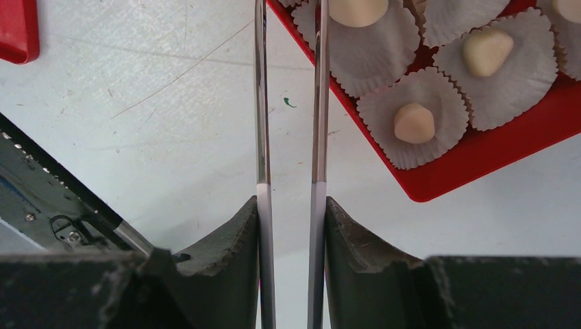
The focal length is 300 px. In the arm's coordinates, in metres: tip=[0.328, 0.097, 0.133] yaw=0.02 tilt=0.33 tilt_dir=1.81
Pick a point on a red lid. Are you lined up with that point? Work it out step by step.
Red lid: at (18, 18)
Where the gripper would land: (303, 106)
Gap right in the picture ≈ -0.224 m
Gap up in the picture ≈ 0.072 m
Picture right, in the arm's axes = (cos(yaw), sin(yaw)) = (cos(0.02), sin(0.02)) = (1.000, 0.020)
Picture up, in the arm's axes = (-sin(yaw), cos(yaw)) = (-0.020, 1.000)
Move = gap right · picture right + gap up · picture up = -0.224 · (1.000, 0.020) + 0.072 · (-0.020, 1.000) = (-0.225, 0.068) m
New position = tip + move = (0.328, 0.097) + (-0.225, 0.068) = (0.103, 0.165) m
Length of the move = √((-0.225)² + 0.068²) = 0.235 m
Lined up (within 0.02 m)? 0.235 ≥ 0.02, so no
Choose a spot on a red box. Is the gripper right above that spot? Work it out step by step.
Red box: at (487, 150)
Where the gripper would land: (303, 106)
Gap right in the picture ≈ 0.139 m
Gap up in the picture ≈ -0.016 m
Picture right, in the arm's axes = (cos(yaw), sin(yaw)) = (cos(0.02), sin(0.02)) = (1.000, 0.020)
Picture up, in the arm's axes = (-sin(yaw), cos(yaw)) = (-0.020, 1.000)
Move = gap right · picture right + gap up · picture up = 0.139 · (1.000, 0.020) + (-0.016) · (-0.020, 1.000) = (0.139, -0.013) m
New position = tip + move = (0.328, 0.097) + (0.139, -0.013) = (0.467, 0.084) m
Length of the move = √(0.139² + (-0.013)²) = 0.140 m
Lined up (within 0.02 m)? 0.140 ≥ 0.02, so no
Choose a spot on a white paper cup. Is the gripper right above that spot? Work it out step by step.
White paper cup: at (424, 87)
Where the gripper would land: (303, 106)
Gap right in the picture ≈ 0.092 m
Gap up in the picture ≈ 0.024 m
Picture right, in the arm's axes = (cos(yaw), sin(yaw)) = (cos(0.02), sin(0.02)) = (1.000, 0.020)
Picture up, in the arm's axes = (-sin(yaw), cos(yaw)) = (-0.020, 1.000)
Move = gap right · picture right + gap up · picture up = 0.092 · (1.000, 0.020) + 0.024 · (-0.020, 1.000) = (0.092, 0.026) m
New position = tip + move = (0.328, 0.097) + (0.092, 0.026) = (0.420, 0.123) m
Length of the move = √(0.092² + 0.026²) = 0.096 m
Lined up (within 0.02 m)? 0.096 ≥ 0.02, so no
